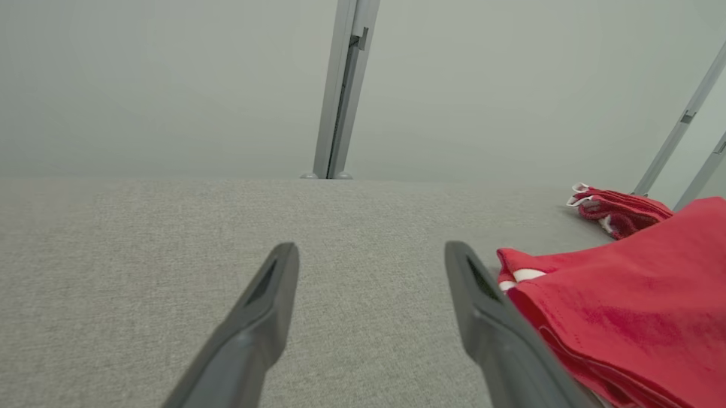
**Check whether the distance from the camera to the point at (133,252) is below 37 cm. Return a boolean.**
true

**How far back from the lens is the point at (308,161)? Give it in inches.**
26.4

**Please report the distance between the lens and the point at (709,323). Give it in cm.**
20.3

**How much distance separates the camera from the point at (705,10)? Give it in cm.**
77.4

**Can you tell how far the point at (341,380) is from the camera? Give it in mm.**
181

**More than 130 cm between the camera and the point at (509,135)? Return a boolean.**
false

